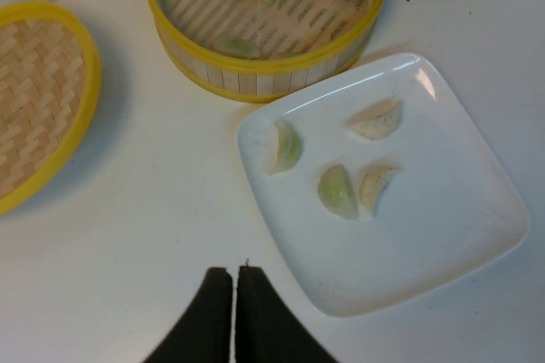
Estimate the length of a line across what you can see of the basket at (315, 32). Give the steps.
Physical size ≈ 21.5 cm
Edges: (166, 51), (362, 51)
Size in the image = 362 − 166 = 196 px
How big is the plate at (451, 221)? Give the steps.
Physical size ≈ 23.5 cm
Edges: (332, 77), (430, 290)
Size in the image = √((430 − 332)² + (290 − 77)²) = 234 px
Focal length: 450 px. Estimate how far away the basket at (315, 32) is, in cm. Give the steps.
Depth = focal length × physical size ÷ size in the image = 450 × 21.5 ÷ 196 = 49.4 cm
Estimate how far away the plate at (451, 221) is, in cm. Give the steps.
Depth = focal length × physical size ÷ size in the image = 450 × 23.5 ÷ 234 = 45.2 cm
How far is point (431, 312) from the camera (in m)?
0.43
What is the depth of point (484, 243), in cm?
43.9
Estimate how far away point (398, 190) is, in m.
0.46
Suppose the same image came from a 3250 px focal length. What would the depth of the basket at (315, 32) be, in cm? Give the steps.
Depth = focal length × physical size ÷ size in the image = 3250 × 21.5 ÷ 196 = 356.5 cm
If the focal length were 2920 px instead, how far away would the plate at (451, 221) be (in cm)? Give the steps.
Depth = focal length × physical size ÷ size in the image = 2920 × 23.5 ÷ 234 = 293.2 cm
